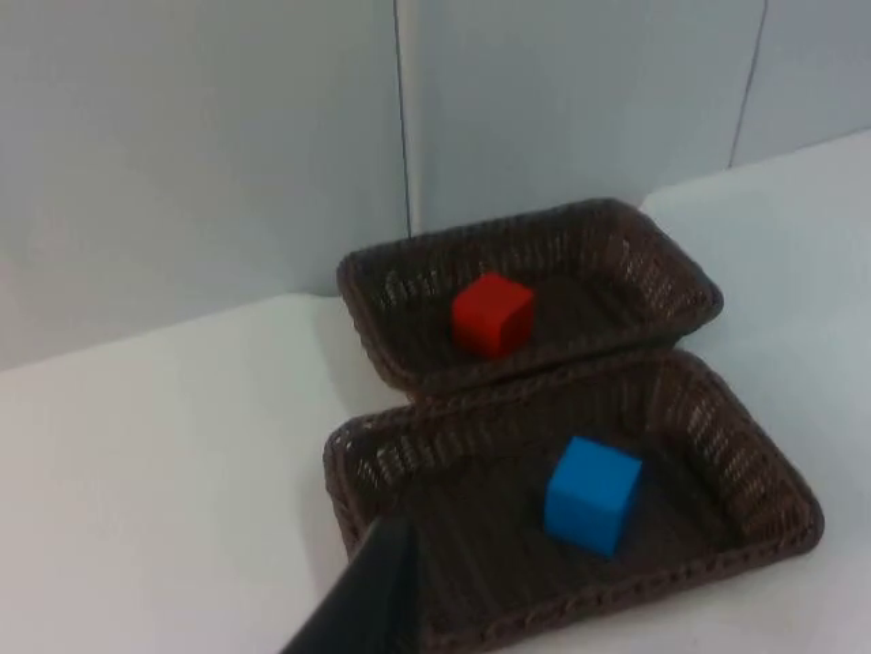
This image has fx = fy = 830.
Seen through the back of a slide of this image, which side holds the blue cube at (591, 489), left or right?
left
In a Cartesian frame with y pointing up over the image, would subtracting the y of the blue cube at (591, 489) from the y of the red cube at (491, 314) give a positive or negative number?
positive
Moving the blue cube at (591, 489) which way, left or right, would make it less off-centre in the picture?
left
